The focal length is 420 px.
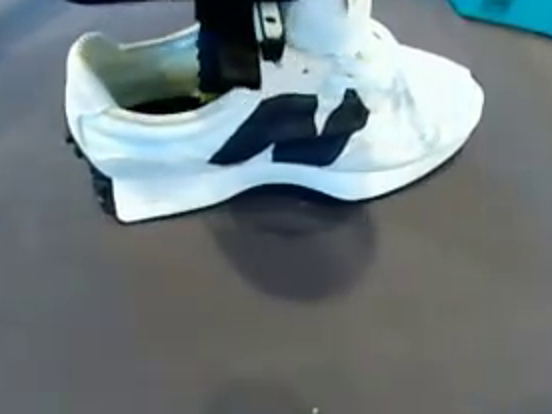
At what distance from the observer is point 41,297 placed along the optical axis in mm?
252

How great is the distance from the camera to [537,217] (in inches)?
11.83

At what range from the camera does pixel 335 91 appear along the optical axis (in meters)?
0.234

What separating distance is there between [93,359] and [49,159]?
6.71 inches

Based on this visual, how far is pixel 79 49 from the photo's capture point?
0.199 metres

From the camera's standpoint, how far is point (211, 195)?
279 mm

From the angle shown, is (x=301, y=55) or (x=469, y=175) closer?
(x=301, y=55)

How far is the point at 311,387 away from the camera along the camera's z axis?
0.761ft

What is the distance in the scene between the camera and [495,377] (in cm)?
23.8

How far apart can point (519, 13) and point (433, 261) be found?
366mm

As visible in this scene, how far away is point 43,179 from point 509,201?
36.9 cm

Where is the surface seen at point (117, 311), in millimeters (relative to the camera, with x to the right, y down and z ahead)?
(-102, 64, 250)

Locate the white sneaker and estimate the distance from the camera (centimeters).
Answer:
(273, 137), 24.2 centimeters

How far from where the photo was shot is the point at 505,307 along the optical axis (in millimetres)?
262

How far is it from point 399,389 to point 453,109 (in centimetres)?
19.4

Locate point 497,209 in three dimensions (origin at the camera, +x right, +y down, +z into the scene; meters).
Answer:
(0.173, -0.007, 0.300)

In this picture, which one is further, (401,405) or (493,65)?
(493,65)

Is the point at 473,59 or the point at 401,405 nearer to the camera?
the point at 401,405
